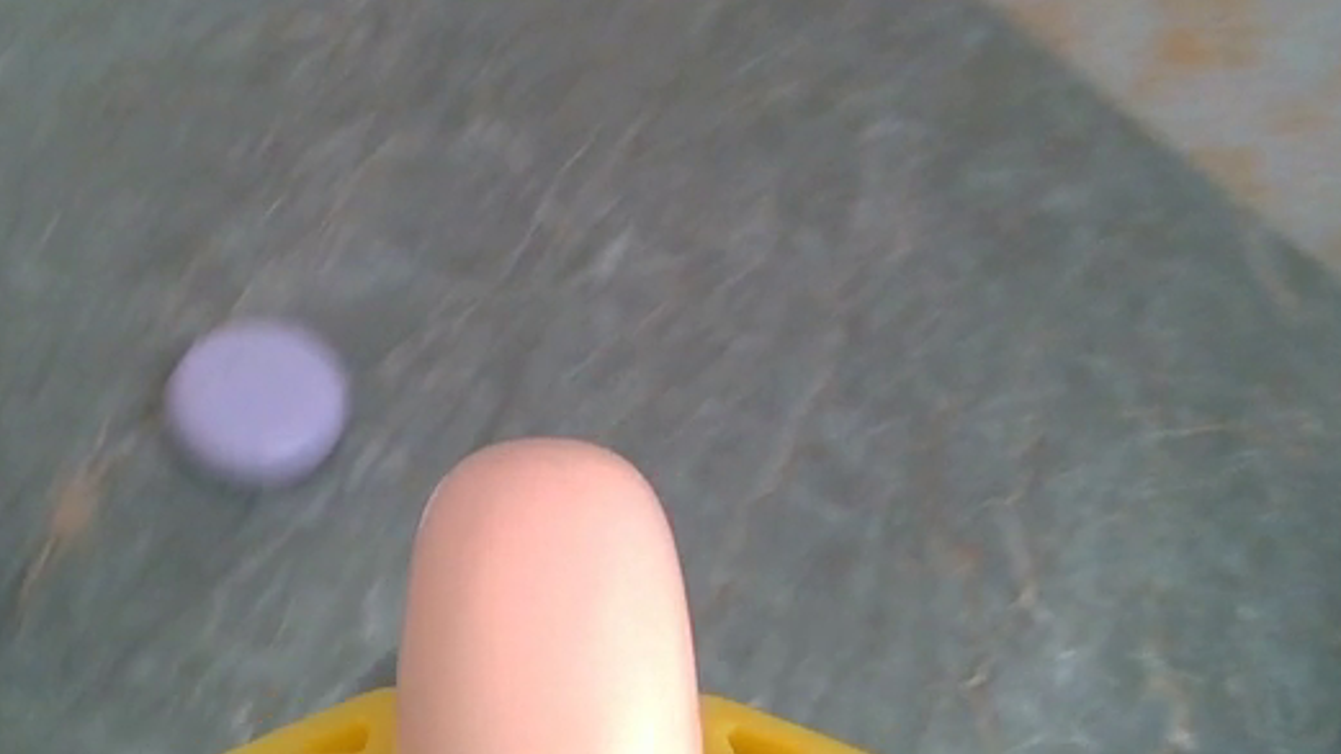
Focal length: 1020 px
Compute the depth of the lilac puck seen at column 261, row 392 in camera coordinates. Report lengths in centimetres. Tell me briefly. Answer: The lilac puck seen at column 261, row 392 is at a depth of 28.3 centimetres.
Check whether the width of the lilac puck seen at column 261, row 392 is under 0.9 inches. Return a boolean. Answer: false
